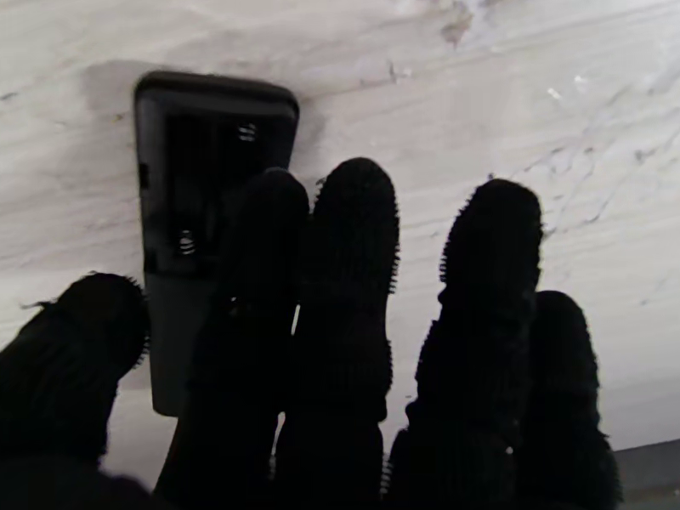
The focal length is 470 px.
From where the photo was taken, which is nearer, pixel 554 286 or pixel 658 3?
pixel 658 3

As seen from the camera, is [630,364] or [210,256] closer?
[210,256]

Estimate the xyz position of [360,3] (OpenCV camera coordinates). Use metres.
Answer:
(0.004, -0.051, 0.098)

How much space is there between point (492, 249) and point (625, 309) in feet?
0.507

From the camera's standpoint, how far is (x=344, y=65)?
0.349 ft

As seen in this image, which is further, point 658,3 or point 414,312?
point 414,312

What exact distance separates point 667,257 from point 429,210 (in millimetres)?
106

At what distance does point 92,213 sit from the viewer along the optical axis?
121 mm

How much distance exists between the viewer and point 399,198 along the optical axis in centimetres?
13.9

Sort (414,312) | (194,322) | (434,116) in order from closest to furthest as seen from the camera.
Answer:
(434,116)
(194,322)
(414,312)

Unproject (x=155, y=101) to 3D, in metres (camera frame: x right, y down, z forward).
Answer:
(-0.040, -0.033, 0.098)

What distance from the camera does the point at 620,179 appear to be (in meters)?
0.151

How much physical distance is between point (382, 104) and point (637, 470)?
0.413m

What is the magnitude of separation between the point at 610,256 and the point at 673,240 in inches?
0.88

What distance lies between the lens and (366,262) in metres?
0.086

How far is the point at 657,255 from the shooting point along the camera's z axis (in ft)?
0.608

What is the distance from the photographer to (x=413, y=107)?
11.8 centimetres

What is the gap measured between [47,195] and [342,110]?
7.9 centimetres

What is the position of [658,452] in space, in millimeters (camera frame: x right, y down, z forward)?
(253, 158, 389)

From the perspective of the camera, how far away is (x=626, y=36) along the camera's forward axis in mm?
115

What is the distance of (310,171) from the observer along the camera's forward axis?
0.126m

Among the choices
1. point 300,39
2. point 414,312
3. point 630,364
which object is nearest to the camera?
point 300,39
